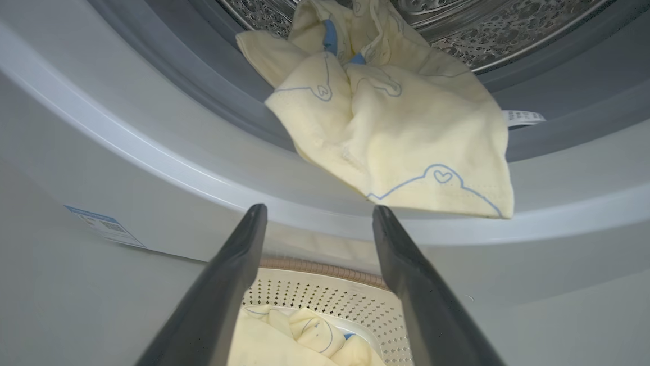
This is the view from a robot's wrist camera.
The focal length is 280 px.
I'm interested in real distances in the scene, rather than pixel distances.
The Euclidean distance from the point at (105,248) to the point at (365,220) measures 41.2 cm.
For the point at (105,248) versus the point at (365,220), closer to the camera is the point at (365,220).
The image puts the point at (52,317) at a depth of 35.5 cm.
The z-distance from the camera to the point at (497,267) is 27.2 cm.
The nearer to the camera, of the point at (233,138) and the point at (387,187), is the point at (387,187).
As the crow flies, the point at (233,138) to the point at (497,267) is 27.1 cm.
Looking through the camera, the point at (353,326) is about 38.3 cm away.
